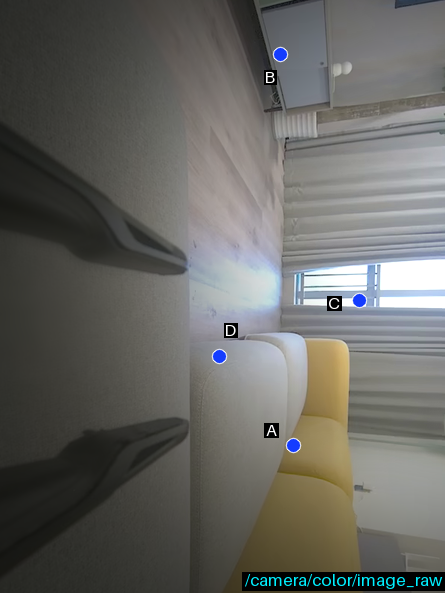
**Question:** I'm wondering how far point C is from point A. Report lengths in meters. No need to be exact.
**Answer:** 2.2 m

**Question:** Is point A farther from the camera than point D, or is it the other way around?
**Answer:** Point A

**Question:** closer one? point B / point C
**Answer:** Point B

